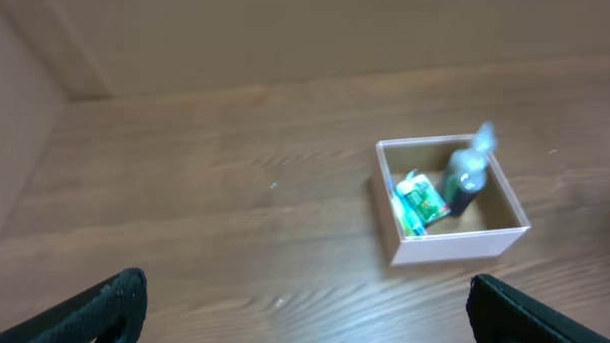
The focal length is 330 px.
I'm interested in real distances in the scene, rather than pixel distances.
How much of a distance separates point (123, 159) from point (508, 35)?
955 millimetres

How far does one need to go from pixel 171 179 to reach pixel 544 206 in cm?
72.4

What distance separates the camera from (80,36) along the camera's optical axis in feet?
2.279

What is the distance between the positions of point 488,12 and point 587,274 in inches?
22.97

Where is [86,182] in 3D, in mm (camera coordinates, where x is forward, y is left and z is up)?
(672, 446, -22)

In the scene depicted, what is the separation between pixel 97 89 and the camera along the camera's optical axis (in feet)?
2.641

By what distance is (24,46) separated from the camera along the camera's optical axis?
0.695 m

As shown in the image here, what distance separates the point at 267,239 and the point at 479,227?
37.8cm

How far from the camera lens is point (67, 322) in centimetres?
6.6

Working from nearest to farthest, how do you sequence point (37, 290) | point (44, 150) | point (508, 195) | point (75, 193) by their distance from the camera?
1. point (508, 195)
2. point (37, 290)
3. point (75, 193)
4. point (44, 150)

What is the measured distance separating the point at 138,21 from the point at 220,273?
21.35 inches

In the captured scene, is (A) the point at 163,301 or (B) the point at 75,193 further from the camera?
(B) the point at 75,193

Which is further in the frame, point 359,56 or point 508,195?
point 359,56

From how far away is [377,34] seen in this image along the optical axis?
0.763 m

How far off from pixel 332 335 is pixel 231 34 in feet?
2.076

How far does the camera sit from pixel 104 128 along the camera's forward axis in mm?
761

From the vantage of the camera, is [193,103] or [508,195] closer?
[508,195]

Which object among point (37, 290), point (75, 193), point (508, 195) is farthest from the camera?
point (75, 193)

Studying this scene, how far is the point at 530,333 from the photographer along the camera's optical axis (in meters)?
0.069

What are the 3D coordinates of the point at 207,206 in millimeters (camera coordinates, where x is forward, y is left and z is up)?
(626, 186, -66)

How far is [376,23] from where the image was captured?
739 millimetres

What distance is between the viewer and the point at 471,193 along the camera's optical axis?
521 millimetres

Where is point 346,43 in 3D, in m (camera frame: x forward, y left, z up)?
(0.775, -0.099, 0.304)
